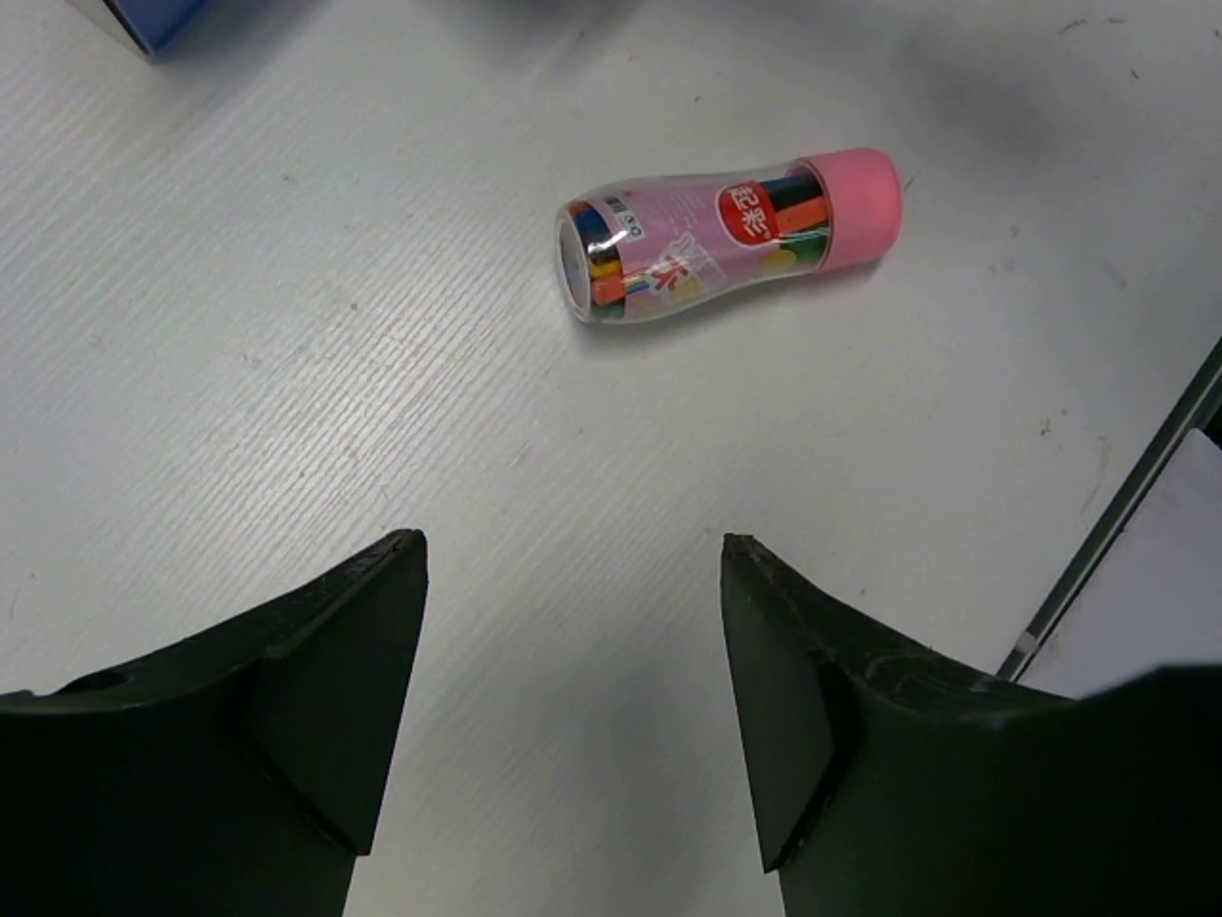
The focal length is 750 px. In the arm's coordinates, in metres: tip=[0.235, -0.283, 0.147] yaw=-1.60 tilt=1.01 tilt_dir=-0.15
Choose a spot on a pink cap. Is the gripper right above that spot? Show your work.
Pink cap: pixel (860, 180)
Where the gripper would land: (520, 549)
Offset right in the image: about 0.117 m
Offset up in the image: about 0.131 m
Image right, in the arm's axes = (cos(yaw), sin(yaw)) = (cos(-1.60), sin(-1.60)) = (-0.029, -1.000)
Image up, in the arm's axes = (-sin(yaw), cos(yaw)) = (1.000, -0.029)
Move = offset right * image right + offset up * image up = 0.117 * (-0.029, -1.000) + 0.131 * (1.000, -0.029) = (0.128, -0.121) m
Target = tip + move = (0.235, -0.283) + (0.128, -0.121) = (0.363, -0.404) m
Length of the move = sqrt(0.128^2 + (-0.121)^2) = 0.176 m
Lined up (within 0.02 m)? 0.176 >= 0.02, so no
